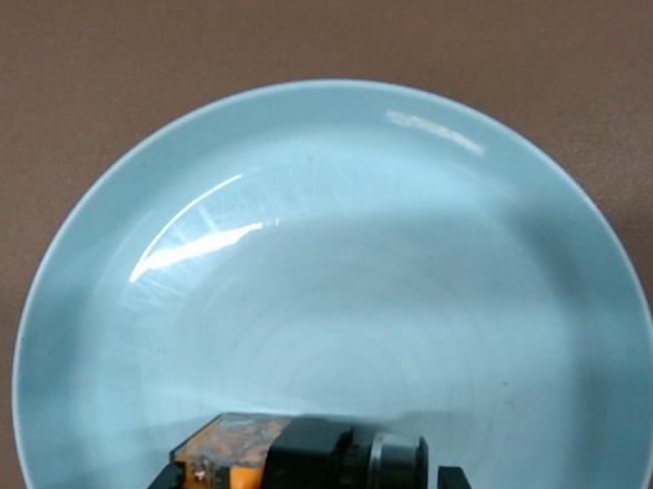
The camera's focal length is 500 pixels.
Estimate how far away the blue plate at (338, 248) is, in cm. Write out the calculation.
True span ≈ 17.6 cm
Edges: (26, 305), (652, 327)
Span in pixels = sqrt((652 - 26)^2 + (327 - 305)^2) = 626 px
Distance from the camera = focal length * true span / span in pixels = 500 * 17.6 / 626 = 14.1 cm
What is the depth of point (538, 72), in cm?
15.0
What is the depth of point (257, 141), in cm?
14.0
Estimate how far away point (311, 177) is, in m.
0.144
